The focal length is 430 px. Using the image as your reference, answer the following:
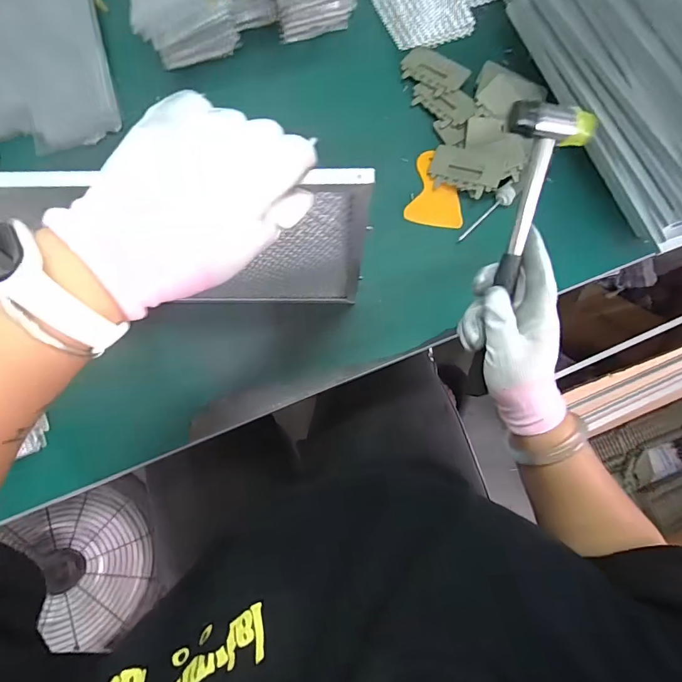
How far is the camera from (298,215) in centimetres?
26.2

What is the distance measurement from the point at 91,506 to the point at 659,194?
1.100 metres

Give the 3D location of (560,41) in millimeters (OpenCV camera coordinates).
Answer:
(242, -331, 470)

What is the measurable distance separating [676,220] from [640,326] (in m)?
0.700

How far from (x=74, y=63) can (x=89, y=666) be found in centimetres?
64.2

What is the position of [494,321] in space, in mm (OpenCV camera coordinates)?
(128, -16, 355)

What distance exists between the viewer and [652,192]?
437 millimetres

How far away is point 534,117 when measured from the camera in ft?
1.030

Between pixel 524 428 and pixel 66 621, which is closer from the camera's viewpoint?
pixel 524 428

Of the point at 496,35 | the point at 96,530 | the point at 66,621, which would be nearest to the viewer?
the point at 496,35

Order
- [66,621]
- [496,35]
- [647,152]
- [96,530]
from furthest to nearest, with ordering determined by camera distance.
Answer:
[96,530], [66,621], [496,35], [647,152]

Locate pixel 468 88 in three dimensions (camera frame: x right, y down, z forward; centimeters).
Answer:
(16.5, -32.7, 55.1)

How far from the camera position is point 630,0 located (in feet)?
1.266

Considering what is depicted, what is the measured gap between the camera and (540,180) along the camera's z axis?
0.334m

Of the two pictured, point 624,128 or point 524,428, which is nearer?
point 524,428

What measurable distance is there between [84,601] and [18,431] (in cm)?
83.0

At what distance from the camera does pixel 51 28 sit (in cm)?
54.3

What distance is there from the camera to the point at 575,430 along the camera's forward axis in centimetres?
38.7

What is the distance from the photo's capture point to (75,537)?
34.20 inches

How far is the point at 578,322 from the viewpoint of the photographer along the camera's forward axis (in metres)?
1.075

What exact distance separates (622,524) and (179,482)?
51.3 cm

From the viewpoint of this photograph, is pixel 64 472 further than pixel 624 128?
Yes

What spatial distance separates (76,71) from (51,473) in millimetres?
493
